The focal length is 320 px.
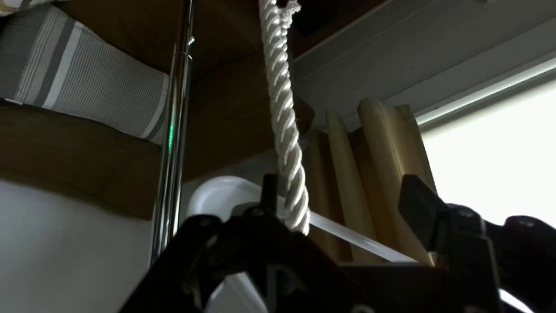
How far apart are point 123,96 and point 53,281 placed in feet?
2.337

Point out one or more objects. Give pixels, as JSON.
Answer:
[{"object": "hanger bar", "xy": [360, 238]}, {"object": "rope", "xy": [284, 108]}]

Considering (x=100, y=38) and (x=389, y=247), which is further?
(x=100, y=38)

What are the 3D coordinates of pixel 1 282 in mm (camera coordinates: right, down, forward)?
(-916, 409, 1047)

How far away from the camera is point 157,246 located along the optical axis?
29.7 centimetres

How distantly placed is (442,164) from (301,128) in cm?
55.0

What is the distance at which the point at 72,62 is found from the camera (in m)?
1.007

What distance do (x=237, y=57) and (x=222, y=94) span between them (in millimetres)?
159

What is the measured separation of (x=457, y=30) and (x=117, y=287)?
5.677ft

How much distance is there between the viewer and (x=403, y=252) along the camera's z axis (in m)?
0.927

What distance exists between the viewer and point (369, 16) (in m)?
1.650

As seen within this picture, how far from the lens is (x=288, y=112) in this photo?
0.175m

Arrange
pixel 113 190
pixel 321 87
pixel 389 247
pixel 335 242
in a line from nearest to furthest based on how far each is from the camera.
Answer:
pixel 389 247 → pixel 335 242 → pixel 113 190 → pixel 321 87

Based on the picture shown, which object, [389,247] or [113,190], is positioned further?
[113,190]

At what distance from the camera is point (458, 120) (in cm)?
113.1

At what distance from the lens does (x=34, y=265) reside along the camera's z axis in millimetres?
1117

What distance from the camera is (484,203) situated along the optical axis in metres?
0.999

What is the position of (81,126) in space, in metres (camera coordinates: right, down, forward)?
(-0.703, -0.109, 1.125)
